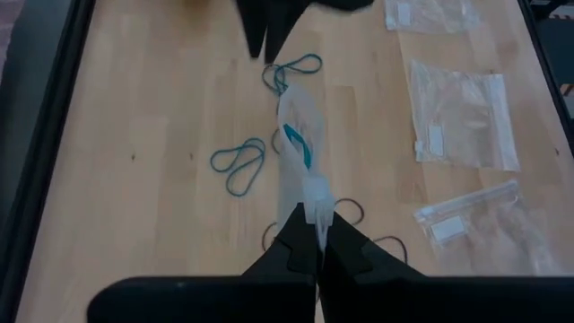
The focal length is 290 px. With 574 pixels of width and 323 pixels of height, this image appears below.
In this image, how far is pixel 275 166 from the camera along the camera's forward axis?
0.378 m

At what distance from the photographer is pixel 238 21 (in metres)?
0.446

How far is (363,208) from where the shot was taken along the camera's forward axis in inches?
14.66

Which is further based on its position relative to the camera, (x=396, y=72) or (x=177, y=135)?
(x=396, y=72)

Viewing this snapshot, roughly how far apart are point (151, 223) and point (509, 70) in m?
0.587

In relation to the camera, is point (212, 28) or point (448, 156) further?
point (212, 28)

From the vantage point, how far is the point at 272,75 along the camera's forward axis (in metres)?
0.421

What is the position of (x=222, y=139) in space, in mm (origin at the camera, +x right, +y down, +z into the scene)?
(-87, -32, 382)

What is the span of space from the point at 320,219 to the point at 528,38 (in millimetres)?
627

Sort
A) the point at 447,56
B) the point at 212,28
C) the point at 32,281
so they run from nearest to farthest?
the point at 32,281
the point at 212,28
the point at 447,56

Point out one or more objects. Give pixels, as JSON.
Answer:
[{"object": "clear bag", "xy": [300, 147]}]

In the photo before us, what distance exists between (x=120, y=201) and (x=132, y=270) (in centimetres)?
8.2

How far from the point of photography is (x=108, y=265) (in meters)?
0.321

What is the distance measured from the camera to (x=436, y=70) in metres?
0.456

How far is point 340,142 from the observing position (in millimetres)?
399

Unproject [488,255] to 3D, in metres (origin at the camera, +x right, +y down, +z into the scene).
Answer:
(0.256, 0.117, 0.369)

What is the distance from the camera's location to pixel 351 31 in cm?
46.4

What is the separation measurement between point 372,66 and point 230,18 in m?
0.231
